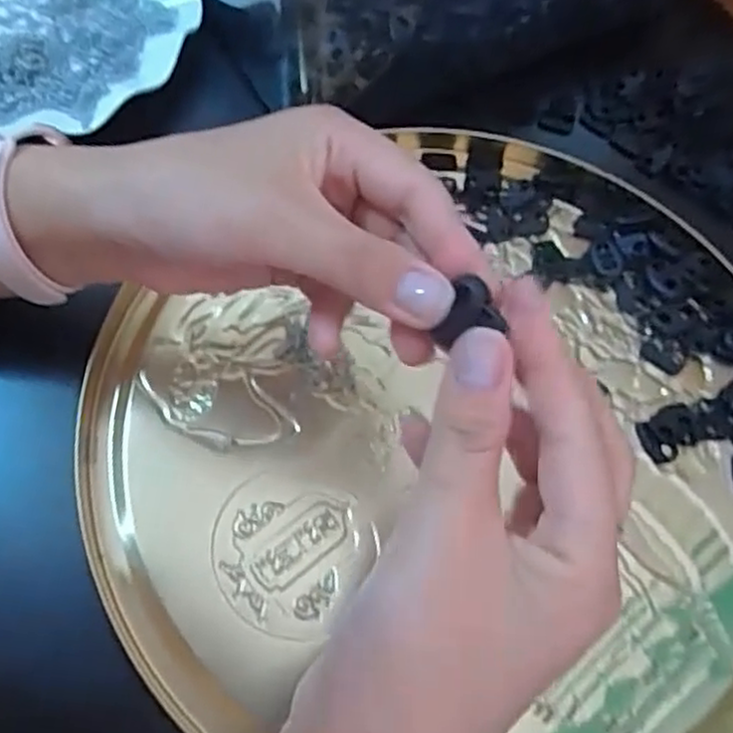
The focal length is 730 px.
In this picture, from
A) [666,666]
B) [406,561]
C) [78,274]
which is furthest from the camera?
[666,666]

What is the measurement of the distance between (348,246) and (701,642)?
0.20 meters

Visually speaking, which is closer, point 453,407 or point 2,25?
point 453,407

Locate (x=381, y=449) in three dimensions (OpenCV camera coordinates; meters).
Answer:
(0.005, 0.033, 0.310)

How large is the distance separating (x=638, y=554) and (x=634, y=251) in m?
0.14

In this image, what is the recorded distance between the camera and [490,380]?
201 millimetres

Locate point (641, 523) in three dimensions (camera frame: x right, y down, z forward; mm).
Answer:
(105, 60, 307)

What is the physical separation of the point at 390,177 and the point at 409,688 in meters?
0.14

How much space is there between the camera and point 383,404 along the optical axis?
1.039 ft

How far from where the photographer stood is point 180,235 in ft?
0.72

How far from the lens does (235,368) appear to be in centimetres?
31.5

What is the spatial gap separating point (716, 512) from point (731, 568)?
0.070 ft

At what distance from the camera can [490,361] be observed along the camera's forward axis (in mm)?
200

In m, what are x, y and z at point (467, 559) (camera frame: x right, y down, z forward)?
(0.025, 0.048, 0.194)

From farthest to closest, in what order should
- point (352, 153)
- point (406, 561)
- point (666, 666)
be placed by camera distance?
1. point (666, 666)
2. point (352, 153)
3. point (406, 561)

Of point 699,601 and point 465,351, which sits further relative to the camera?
point 699,601

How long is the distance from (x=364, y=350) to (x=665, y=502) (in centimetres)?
13.4

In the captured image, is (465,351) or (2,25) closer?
(465,351)

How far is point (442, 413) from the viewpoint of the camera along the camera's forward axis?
0.665 ft

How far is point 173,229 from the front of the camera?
0.22m

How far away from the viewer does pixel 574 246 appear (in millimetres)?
365

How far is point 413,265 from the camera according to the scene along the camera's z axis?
0.696 feet

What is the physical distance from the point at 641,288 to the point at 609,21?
0.573ft
